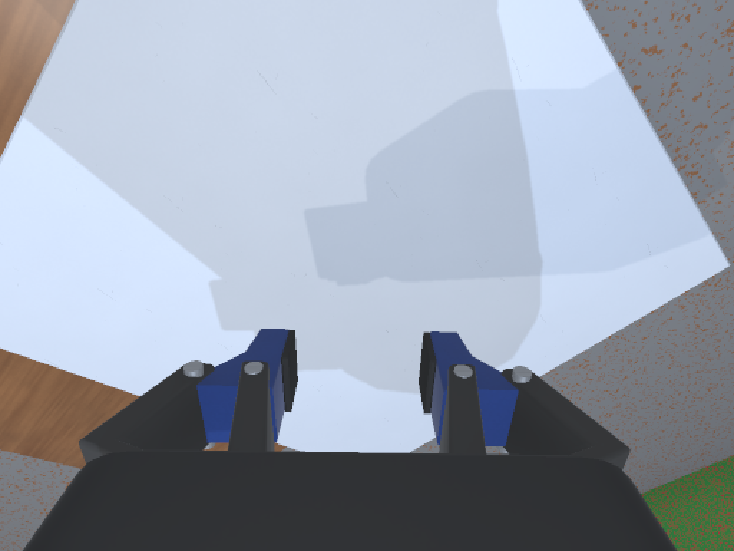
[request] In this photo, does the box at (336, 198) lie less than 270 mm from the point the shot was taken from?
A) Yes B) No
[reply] A)
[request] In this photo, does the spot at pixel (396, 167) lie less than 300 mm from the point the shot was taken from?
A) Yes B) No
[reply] A)
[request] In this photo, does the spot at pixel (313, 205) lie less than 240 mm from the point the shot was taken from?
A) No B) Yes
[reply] B)
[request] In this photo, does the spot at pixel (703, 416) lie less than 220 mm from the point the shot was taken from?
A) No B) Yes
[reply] A)
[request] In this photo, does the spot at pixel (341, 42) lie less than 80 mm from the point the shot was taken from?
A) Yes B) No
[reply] B)
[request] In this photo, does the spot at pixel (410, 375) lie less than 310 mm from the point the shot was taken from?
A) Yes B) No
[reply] A)
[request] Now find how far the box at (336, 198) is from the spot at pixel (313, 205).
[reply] 8 mm
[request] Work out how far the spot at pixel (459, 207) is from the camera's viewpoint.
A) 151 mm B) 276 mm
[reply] A)
